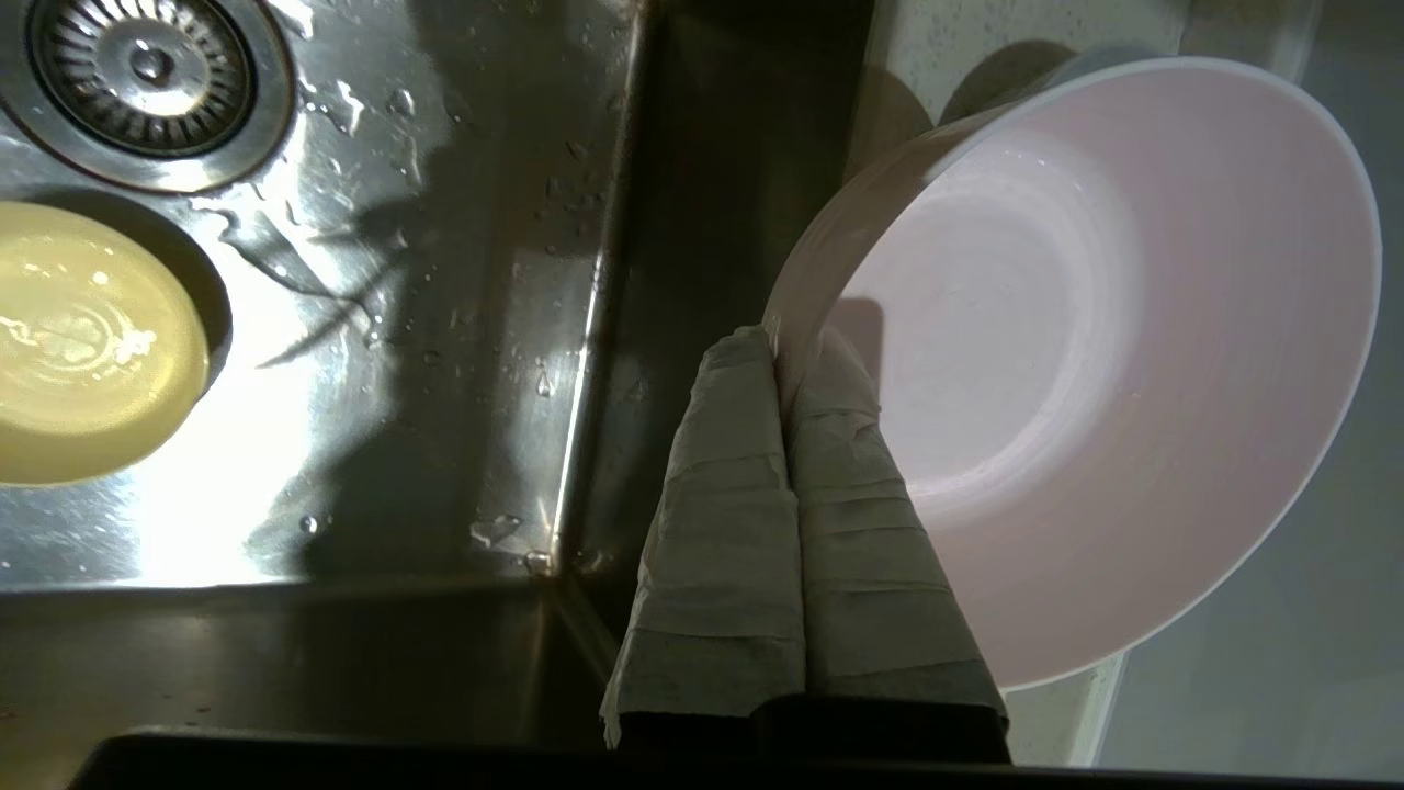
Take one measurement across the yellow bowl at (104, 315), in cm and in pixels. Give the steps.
Physical span ≈ 12.2 cm
Endpoints: (104, 225), (104, 475)
Span in pixels = 475 - 225 = 250 px
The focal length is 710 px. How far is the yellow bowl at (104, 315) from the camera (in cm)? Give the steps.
Distance from the camera = focal length * physical span / span in pixels = 710 * 12.2 / 250 = 34.6 cm
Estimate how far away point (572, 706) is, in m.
0.403
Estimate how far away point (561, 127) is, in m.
0.420
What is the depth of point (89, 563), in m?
0.367
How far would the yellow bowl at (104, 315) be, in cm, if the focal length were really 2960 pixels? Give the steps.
Distance from the camera = focal length * physical span / span in pixels = 2960 * 12.2 / 250 = 144.4 cm
